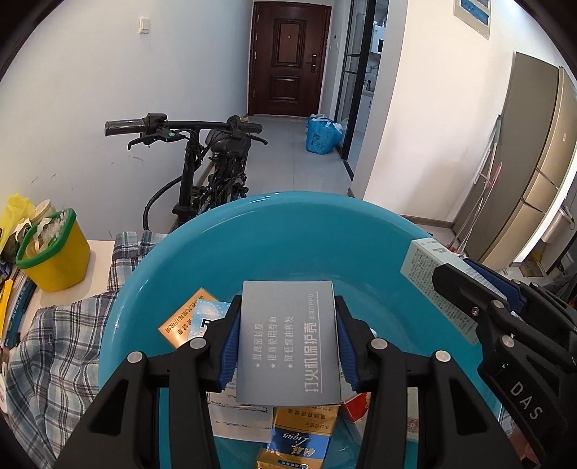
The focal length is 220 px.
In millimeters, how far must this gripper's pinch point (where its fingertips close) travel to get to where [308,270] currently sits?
134

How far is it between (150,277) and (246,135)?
54.8 centimetres

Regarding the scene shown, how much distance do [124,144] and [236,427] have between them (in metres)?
1.04

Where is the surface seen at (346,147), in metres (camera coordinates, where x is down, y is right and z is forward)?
(-1.058, 0.636, 2.208)

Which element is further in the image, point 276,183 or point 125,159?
point 276,183

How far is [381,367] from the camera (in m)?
0.06

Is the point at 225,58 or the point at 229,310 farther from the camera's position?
the point at 225,58

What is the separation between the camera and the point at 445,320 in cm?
18.6

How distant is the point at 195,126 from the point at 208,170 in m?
1.50

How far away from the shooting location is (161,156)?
3.376ft

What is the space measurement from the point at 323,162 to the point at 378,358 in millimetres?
2333

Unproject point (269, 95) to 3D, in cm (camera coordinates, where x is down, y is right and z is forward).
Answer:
(-250.4, -32.1, 313.7)

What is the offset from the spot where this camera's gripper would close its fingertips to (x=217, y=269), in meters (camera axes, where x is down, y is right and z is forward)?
(-0.009, -0.071, 0.085)

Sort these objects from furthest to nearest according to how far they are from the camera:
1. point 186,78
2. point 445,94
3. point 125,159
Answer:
1. point 186,78
2. point 445,94
3. point 125,159

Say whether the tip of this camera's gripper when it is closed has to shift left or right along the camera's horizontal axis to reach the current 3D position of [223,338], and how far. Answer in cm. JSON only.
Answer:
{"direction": "left", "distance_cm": 2.6}

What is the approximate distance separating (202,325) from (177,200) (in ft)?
4.73

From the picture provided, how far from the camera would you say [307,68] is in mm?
2762

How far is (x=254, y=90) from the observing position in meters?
3.05

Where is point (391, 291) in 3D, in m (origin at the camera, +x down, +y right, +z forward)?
(0.057, 0.123, 0.241)

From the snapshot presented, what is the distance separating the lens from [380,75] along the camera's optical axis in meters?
1.02

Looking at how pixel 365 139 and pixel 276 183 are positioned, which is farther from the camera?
pixel 276 183

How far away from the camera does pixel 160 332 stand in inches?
5.43

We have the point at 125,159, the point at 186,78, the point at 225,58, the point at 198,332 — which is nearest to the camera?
the point at 198,332

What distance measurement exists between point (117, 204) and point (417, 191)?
181.3 centimetres

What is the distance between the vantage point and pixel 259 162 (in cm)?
210.7

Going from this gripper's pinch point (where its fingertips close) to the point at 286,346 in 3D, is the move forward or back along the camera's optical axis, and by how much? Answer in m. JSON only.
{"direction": "back", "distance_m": 0.039}

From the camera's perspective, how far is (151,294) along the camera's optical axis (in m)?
0.15
